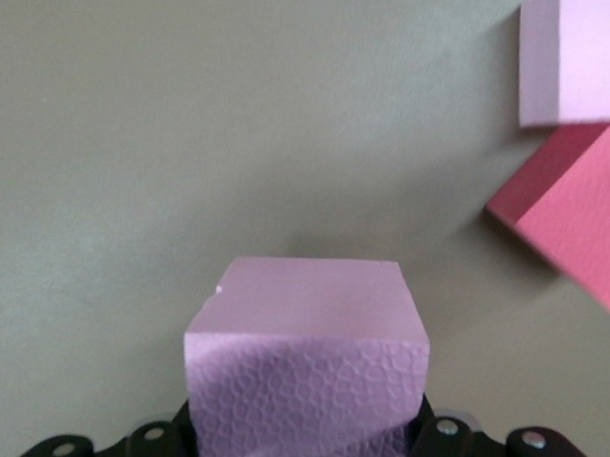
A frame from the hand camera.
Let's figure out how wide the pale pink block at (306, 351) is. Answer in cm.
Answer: 5.9cm
